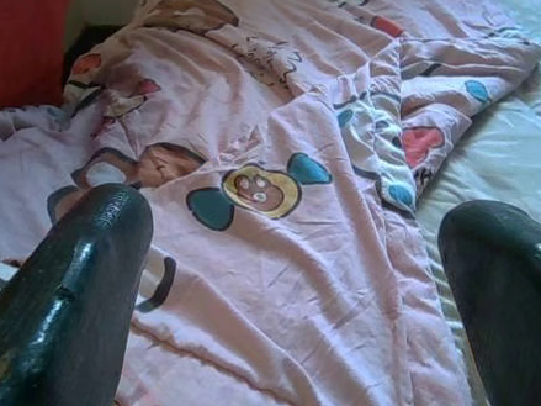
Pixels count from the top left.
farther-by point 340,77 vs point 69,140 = 0.099m
